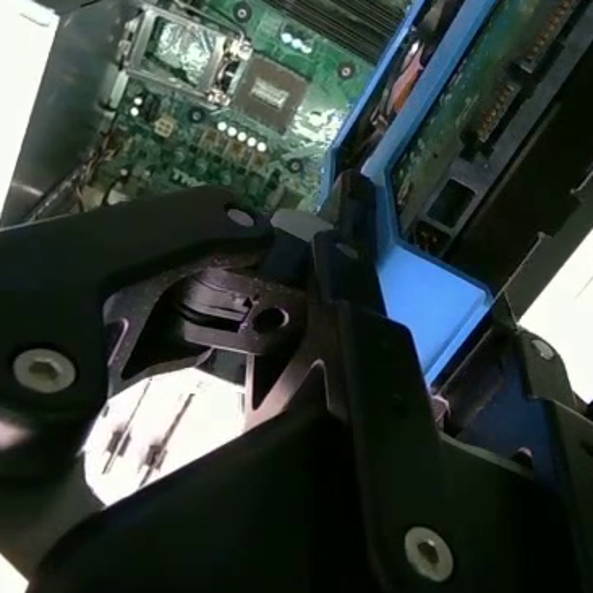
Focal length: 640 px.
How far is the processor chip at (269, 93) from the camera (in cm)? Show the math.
Physical span ≈ 4.1 cm
Endpoints: (241, 79), (297, 108)
Span in pixels = √((297 − 241)² + (108 − 79)²) = 63 px
Depth = focal length × physical span / span in pixels = 640 × 4.1 / 63 = 41.7 cm
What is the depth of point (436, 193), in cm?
13.6
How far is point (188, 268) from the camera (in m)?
0.095
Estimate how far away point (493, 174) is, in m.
0.131
